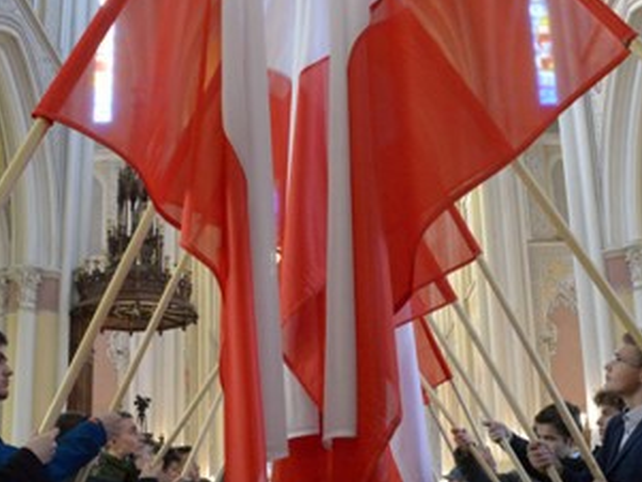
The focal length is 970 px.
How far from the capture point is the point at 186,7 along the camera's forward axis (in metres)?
2.94

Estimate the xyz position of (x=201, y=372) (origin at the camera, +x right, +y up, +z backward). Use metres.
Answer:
(-2.47, -2.71, -19.81)

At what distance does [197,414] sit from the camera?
1880 cm

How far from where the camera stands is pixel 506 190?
19.6m

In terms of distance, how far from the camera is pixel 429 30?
118 inches

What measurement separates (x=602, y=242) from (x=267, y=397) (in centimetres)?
1026

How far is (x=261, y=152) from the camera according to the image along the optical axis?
2782mm

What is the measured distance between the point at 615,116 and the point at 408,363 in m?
9.13

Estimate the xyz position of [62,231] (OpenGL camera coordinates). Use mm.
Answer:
(-3375, 122, -12571)

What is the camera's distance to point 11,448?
236 centimetres

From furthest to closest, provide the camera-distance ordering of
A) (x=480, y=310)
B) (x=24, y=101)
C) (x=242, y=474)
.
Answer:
(x=480, y=310), (x=24, y=101), (x=242, y=474)

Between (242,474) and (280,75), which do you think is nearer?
(242,474)

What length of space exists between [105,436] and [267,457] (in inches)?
17.8

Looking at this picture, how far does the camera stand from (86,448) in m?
2.26

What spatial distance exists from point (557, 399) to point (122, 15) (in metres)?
1.72

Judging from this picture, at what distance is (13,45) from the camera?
1126 cm

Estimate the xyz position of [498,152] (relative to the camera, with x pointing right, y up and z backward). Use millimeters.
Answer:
(492, 245, -2759)

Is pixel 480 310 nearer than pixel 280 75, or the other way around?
pixel 280 75

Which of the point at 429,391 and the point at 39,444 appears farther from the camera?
the point at 429,391

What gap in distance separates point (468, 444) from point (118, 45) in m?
2.04

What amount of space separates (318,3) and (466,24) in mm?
1019

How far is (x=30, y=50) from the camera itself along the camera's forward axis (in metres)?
11.7

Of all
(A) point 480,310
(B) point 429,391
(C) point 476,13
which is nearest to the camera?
(C) point 476,13
